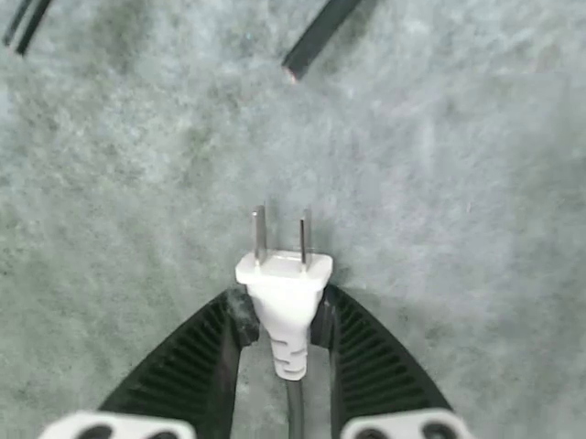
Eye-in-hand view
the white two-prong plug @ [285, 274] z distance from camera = 10.7 centimetres.
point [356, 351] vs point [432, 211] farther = Point [432, 211].
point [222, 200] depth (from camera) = 11.7 centimetres.
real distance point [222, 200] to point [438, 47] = 6.7 centimetres.
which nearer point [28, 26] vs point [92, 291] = Point [28, 26].
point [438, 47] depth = 10.0 centimetres.
